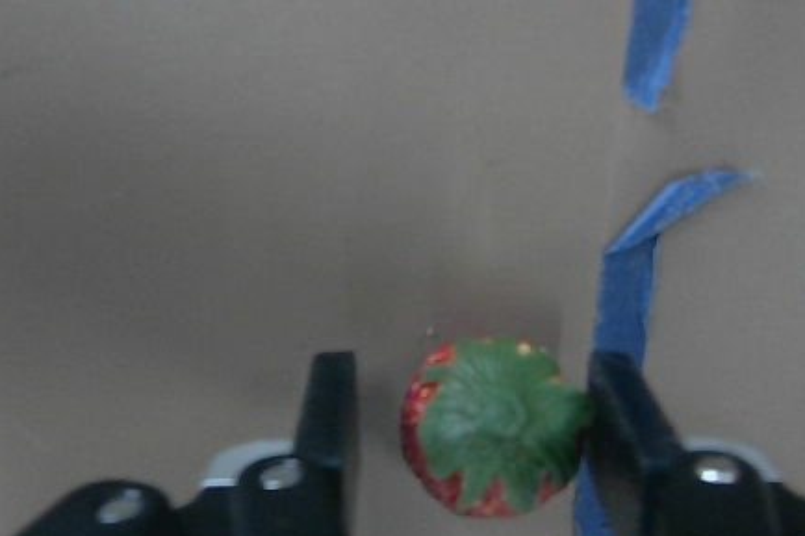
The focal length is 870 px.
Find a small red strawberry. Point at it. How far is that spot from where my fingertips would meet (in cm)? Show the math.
Where the fingertips would meet: at (474, 411), depth ≈ 15.9 cm
Small red strawberry: at (494, 425), depth ≈ 13.6 cm
Forward = object depth − fingertip depth = 13.6 − 15.9 = -2.3 cm
Right of the fingertips ≈ 0.1 cm
Down from the fingertips ≈ -0.3 cm
Distance = √(forward² + right² + down²) = √((-2.3)² + 0.1² + (-0.3)²) = 2.3 cm
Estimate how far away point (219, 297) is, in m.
0.16
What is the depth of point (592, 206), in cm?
15.1
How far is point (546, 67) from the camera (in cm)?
14.4
